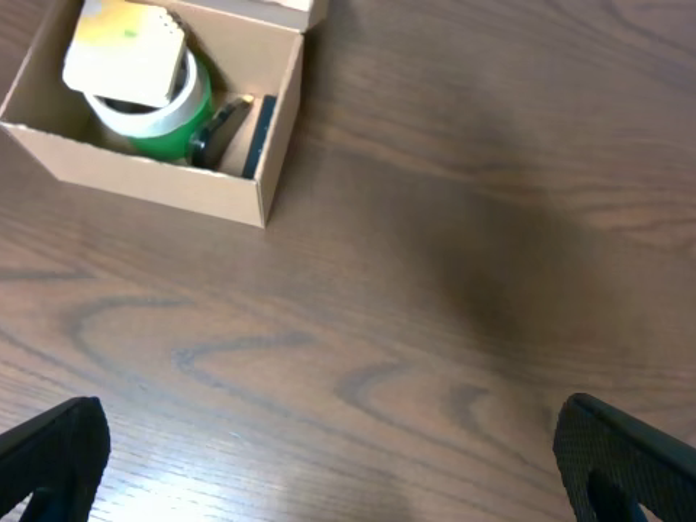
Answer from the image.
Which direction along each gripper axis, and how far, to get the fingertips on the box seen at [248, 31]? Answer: left: 6.7 cm, up: 8.1 cm and forward: 34.7 cm
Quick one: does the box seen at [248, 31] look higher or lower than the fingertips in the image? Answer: higher
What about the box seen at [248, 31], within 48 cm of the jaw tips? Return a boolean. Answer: true
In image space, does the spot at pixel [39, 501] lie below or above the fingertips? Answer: below
